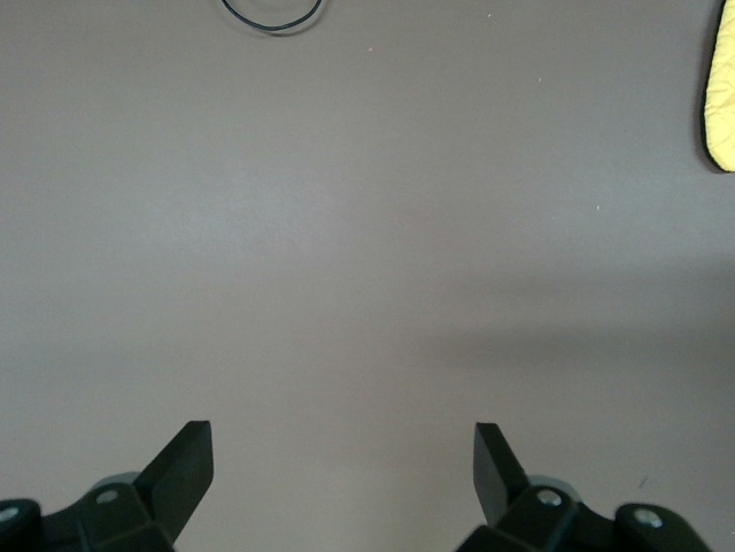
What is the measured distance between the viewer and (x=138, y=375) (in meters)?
0.61

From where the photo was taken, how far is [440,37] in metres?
0.56

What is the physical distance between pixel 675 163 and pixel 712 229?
0.10m

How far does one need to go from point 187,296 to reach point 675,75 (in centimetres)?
69.1

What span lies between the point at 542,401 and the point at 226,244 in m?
0.47

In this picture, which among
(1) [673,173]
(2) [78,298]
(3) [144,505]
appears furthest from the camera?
(2) [78,298]

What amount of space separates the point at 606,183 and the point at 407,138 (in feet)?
0.86

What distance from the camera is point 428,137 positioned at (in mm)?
572

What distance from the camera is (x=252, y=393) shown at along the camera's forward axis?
23.91 inches

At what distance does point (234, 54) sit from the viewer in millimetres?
573

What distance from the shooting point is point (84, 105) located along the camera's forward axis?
0.58 metres

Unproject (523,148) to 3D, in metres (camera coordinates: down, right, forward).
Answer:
(-0.169, 0.195, 0.569)

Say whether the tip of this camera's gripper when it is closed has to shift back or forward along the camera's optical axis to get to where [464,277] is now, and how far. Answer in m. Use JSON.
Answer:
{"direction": "forward", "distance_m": 0.419}

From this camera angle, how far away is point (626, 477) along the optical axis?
1.960 ft

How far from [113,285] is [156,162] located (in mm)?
177

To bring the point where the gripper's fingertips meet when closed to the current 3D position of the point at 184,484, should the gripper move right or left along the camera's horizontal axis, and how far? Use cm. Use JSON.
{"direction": "left", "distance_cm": 4.4}

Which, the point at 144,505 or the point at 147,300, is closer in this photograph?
the point at 144,505

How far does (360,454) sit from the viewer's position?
0.61 m

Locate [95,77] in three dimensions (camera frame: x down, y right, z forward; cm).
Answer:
(-26.8, -36.3, 58.2)

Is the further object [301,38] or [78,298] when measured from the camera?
[78,298]

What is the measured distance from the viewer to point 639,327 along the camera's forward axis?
1.907 feet

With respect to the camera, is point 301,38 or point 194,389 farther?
point 194,389

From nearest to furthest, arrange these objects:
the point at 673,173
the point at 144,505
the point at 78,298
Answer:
the point at 144,505
the point at 673,173
the point at 78,298

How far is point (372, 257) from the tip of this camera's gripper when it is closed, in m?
0.43

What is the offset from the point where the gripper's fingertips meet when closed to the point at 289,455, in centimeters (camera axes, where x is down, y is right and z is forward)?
(17.9, -10.2, 44.8)

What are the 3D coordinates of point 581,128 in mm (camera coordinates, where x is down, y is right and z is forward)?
(-195, 269, 564)

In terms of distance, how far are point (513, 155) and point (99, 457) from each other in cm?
70.2
